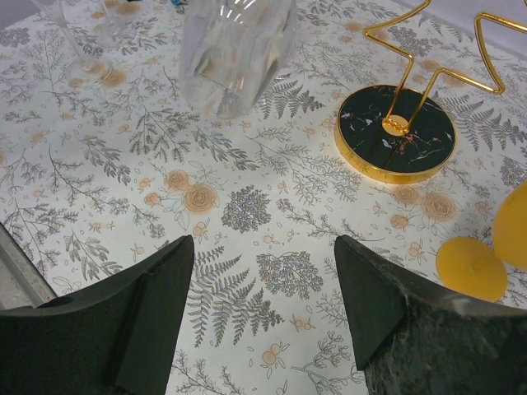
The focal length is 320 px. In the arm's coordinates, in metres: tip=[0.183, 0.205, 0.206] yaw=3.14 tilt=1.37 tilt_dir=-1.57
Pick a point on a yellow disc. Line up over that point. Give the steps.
Yellow disc: at (471, 271)
Where the gripper would land: (269, 315)
Error right in the picture: about 0.219 m
Error up in the picture: about 0.044 m
Picture right, in the arm's axes = (cos(yaw), sin(yaw)) = (cos(3.14), sin(3.14)) = (-1.000, 0.002)
Picture up, in the arm's axes = (-sin(yaw), cos(yaw)) = (-0.002, -1.000)
Move = error right * picture right + error up * picture up = 0.219 * (-1.000, 0.002) + 0.044 * (-0.002, -1.000) = (-0.219, -0.044) m
Goal = tip + move = (0.183, 0.205) + (-0.219, -0.044) = (-0.036, 0.161) m
Length of the move = sqrt((-0.219)^2 + (-0.044)^2) = 0.223 m
Lined up to begin with (within 0.02 m)? 0.223 >= 0.02, so no
